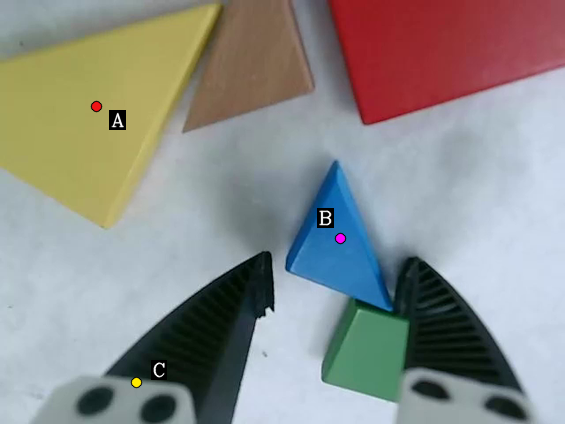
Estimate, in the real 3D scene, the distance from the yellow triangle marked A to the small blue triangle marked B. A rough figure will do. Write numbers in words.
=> eight centimetres
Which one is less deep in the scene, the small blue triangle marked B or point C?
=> point C
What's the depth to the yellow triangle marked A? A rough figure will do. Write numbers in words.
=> eleven centimetres
